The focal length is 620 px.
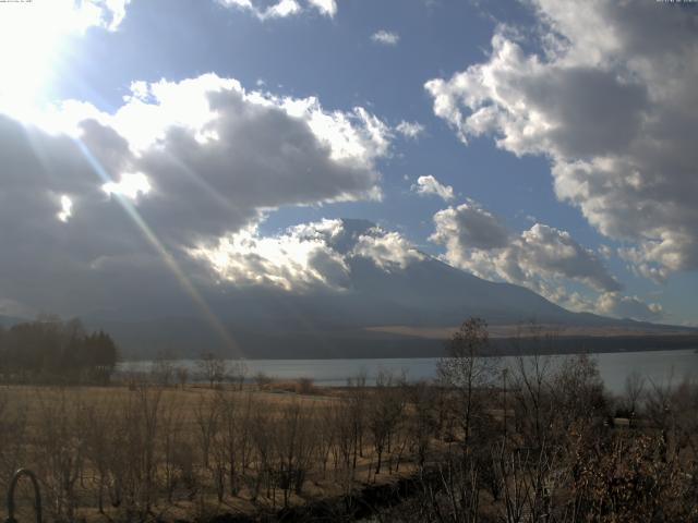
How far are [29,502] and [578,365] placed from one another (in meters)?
33.9

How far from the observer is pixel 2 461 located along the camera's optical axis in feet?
66.0

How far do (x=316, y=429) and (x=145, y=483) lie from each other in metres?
11.2

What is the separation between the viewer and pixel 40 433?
2280 centimetres

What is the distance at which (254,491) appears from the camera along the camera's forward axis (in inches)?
1183

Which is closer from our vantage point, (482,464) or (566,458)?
(566,458)

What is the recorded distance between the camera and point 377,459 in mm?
41438

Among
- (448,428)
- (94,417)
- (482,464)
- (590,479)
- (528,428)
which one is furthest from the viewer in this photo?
(448,428)

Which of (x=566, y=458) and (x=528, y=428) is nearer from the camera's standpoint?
(x=566, y=458)

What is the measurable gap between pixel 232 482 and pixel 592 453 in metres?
20.4

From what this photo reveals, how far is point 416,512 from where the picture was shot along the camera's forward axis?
655 inches

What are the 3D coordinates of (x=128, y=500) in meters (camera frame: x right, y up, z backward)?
(-8.56, -9.28, -24.22)

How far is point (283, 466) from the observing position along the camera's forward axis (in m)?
31.8

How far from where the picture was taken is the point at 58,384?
30.6 metres

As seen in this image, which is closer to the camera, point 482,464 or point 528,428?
point 482,464

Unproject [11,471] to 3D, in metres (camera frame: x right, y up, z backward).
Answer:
(-10.87, -6.76, -20.12)

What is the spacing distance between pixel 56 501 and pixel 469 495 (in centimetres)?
1683

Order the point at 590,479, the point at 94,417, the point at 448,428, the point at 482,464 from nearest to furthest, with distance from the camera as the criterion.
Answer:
the point at 590,479, the point at 94,417, the point at 482,464, the point at 448,428

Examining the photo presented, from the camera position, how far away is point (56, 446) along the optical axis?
875 inches

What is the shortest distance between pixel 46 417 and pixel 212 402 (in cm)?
1431

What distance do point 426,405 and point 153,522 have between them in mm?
29010

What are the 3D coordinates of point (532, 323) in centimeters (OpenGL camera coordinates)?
(1478, -496, -5025)

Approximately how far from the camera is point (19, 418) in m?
21.4
